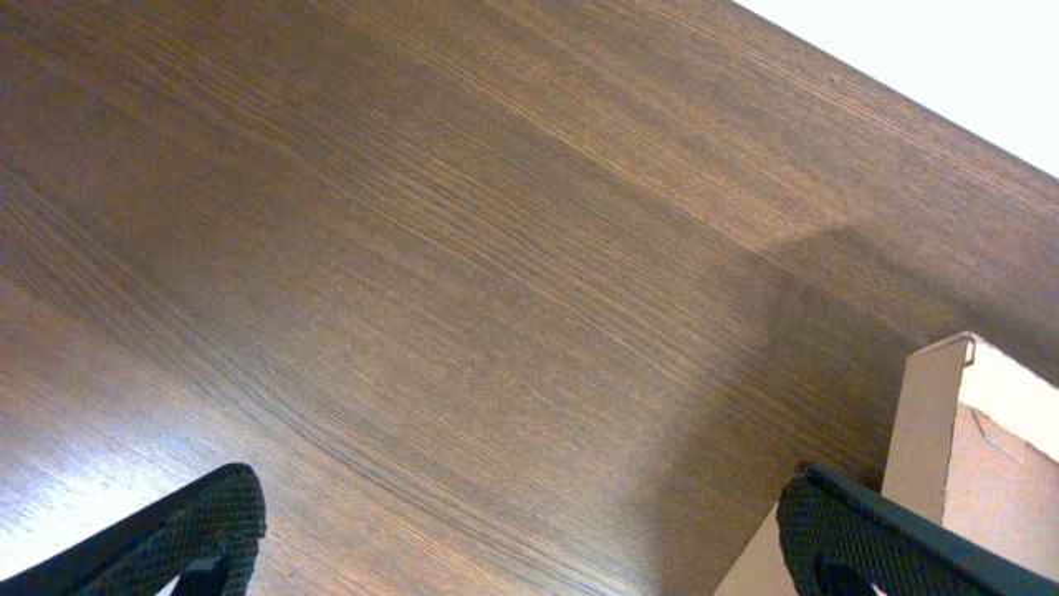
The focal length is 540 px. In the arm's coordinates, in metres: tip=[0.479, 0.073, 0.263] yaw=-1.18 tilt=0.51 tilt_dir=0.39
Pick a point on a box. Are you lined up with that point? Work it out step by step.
Box: at (972, 469)
Spot straight below the gripper: (529, 368)
Gap right in the image ≈ 0.255 m
Gap up in the image ≈ -0.050 m
Image right, in the arm's axes = (cos(yaw), sin(yaw)) = (cos(-1.18), sin(-1.18)) = (0.381, -0.925)
Image up, in the arm's axes = (-sin(yaw), cos(yaw)) = (0.925, 0.381)
Move = gap right · image right + gap up · image up = 0.255 · (0.381, -0.925) + (-0.050) · (0.925, 0.381) = (0.051, -0.255) m
Goal = tip + move = (0.479, 0.073) + (0.051, -0.255) = (0.530, -0.182) m
Length of the move = √(0.051² + (-0.255)²) = 0.260 m
Lined up (within 0.02 m)? 0.260 ≥ 0.02, so no
